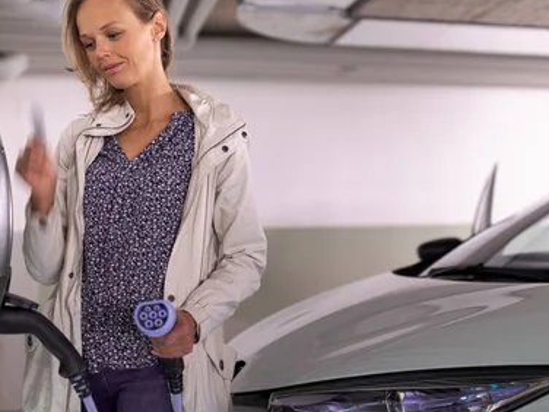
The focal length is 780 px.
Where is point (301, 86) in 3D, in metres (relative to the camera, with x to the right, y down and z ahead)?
(0.19, -0.85, 5.53)

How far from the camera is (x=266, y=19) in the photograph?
14.2 feet

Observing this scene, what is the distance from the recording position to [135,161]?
1.29 metres

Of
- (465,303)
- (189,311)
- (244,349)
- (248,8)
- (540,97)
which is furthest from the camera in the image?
(540,97)

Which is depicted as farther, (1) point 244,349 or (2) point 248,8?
(2) point 248,8

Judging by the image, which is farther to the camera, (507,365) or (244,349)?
(244,349)

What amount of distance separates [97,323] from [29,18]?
2.93 metres

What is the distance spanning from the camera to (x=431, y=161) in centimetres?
577

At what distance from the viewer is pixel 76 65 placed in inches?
51.5

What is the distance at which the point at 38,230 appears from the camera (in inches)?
50.6

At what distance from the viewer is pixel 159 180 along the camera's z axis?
128cm

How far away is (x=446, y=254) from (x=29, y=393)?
1419 millimetres

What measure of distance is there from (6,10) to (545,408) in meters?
3.21

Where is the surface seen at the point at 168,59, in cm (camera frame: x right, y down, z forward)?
(-19, -26, 140)

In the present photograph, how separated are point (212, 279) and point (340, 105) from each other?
4487mm

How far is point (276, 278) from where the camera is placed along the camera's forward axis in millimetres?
5361

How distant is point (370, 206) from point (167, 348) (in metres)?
4.56

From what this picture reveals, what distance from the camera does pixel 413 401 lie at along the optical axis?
1413mm

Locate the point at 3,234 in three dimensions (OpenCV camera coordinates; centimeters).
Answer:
(-33, 4, 97)

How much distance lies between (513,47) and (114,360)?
15.0ft

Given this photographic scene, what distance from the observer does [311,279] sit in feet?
17.9

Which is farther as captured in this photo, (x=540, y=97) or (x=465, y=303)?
(x=540, y=97)

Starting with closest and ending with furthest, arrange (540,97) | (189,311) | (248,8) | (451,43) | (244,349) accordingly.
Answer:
1. (189,311)
2. (244,349)
3. (248,8)
4. (451,43)
5. (540,97)
